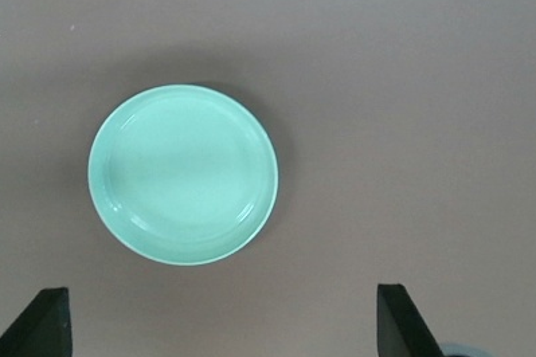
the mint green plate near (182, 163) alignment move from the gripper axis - 7 cm to the left and 5 cm down
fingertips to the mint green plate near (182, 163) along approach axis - 40 cm
